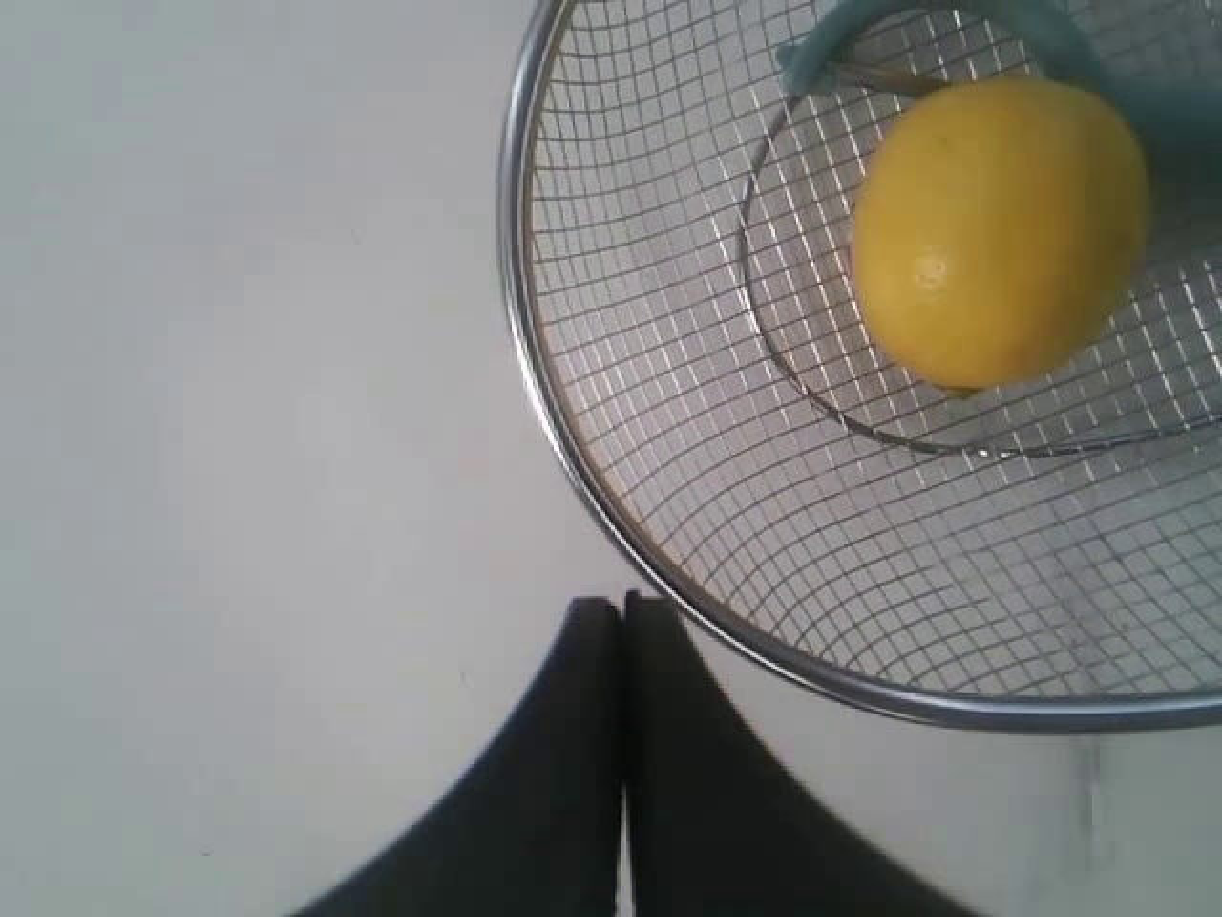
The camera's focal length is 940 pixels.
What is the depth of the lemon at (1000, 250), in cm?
18.2
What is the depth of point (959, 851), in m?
0.25
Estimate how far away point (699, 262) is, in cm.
23.8
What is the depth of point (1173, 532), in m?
0.24
